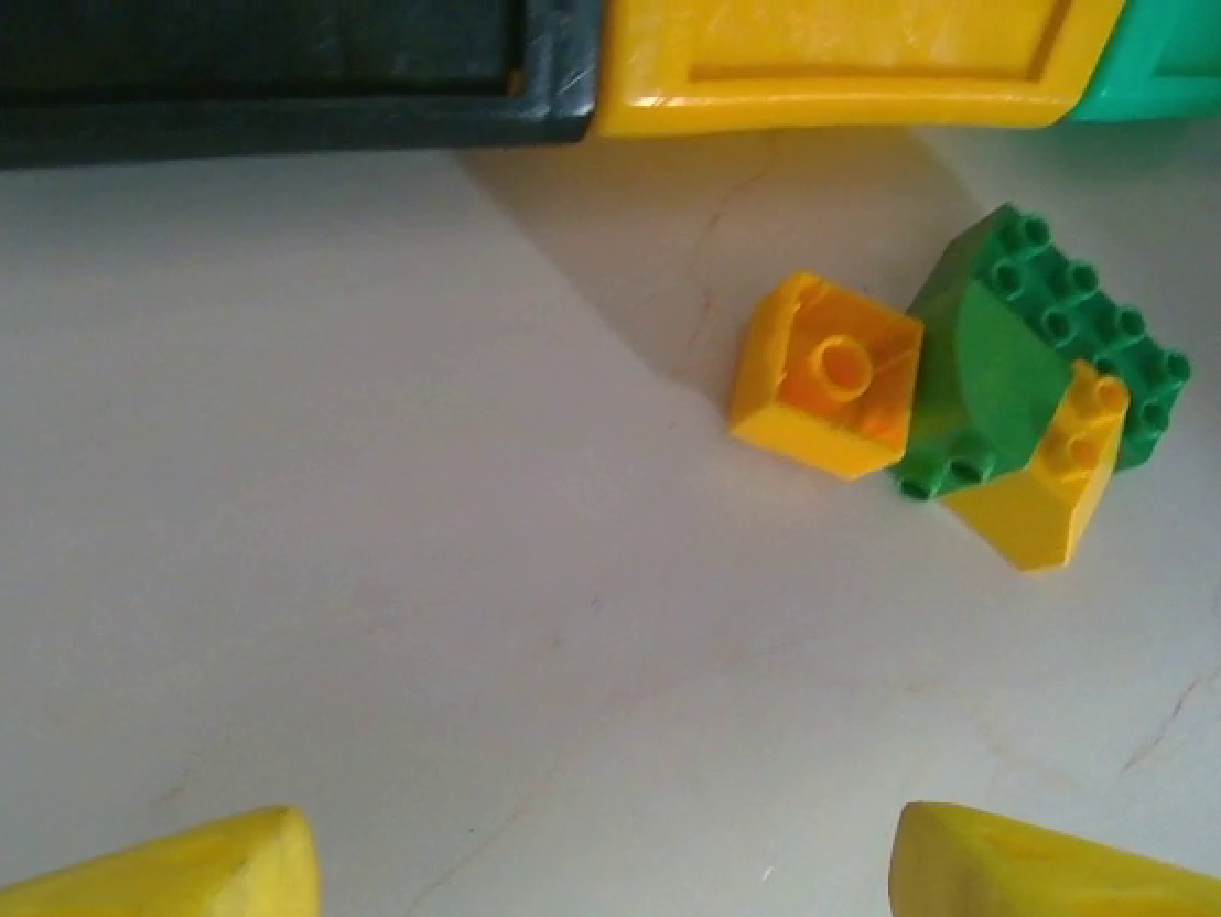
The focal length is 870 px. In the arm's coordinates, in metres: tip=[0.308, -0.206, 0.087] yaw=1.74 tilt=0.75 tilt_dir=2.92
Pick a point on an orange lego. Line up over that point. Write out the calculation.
Orange lego: pixel (825, 380)
Spot straight below the gripper: (474, 805)
Offset right in the image ≈ 0.064 m
Offset up in the image ≈ 0.080 m
Image right, in the arm's axes = (cos(yaw), sin(yaw)) = (cos(1.74), sin(1.74)) = (-0.168, 0.986)
Image up, in the arm's axes = (-sin(yaw), cos(yaw)) = (-0.986, -0.168)
Move = offset right × image right + offset up × image up = 0.064 × (-0.168, 0.986) + 0.080 × (-0.986, -0.168) = (-0.090, 0.050) m
Target = tip + move = (0.308, -0.206) + (-0.090, 0.050) = (0.218, -0.156) m
Length of the move = √((-0.090)² + 0.050²) = 0.103 m
Lined up already (within 0.02 m)? 0.103 ≥ 0.02, so no
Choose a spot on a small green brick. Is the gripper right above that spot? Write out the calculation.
Small green brick: pixel (1008, 254)
Spot straight below the gripper: (474, 805)
Offset right in the image ≈ 0.118 m
Offset up in the image ≈ 0.119 m
Image right, in the arm's axes = (cos(yaw), sin(yaw)) = (cos(1.74), sin(1.74)) = (-0.168, 0.986)
Image up, in the arm's axes = (-sin(yaw), cos(yaw)) = (-0.986, -0.168)
Move = offset right × image right + offset up × image up = 0.118 × (-0.168, 0.986) + 0.119 × (-0.986, -0.168) = (-0.137, 0.096) m
Target = tip + move = (0.308, -0.206) + (-0.137, 0.096) = (0.171, -0.110) m
Length of the move = √((-0.137)² + 0.096²) = 0.167 m
Lined up (within 0.02 m)? 0.167 ≥ 0.02, so no
